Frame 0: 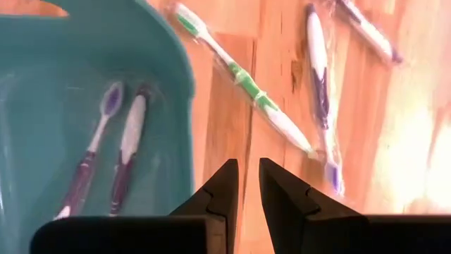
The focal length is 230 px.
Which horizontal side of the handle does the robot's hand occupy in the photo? right
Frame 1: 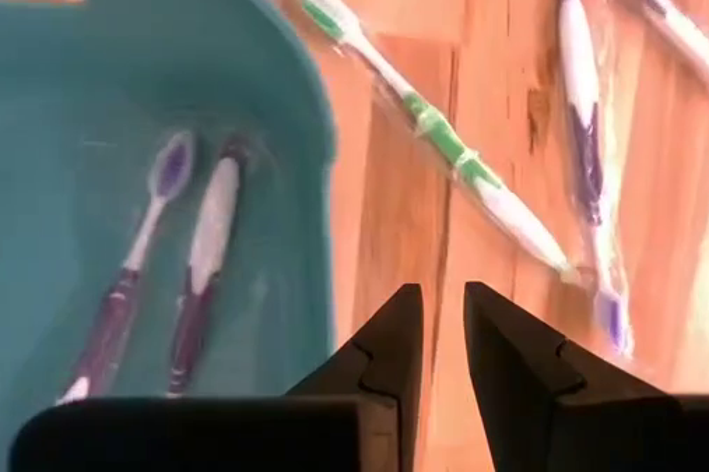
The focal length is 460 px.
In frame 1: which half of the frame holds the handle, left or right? left
